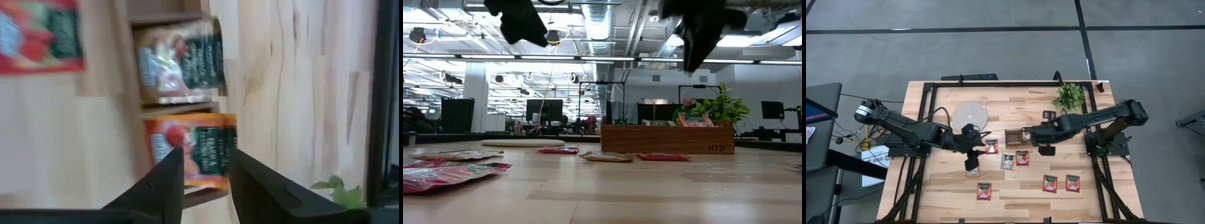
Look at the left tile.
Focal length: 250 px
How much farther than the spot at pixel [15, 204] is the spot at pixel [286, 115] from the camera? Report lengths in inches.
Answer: 4.5 inches
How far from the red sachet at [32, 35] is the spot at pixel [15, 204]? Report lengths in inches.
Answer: 5.9 inches
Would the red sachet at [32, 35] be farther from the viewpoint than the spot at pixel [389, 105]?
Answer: Nope
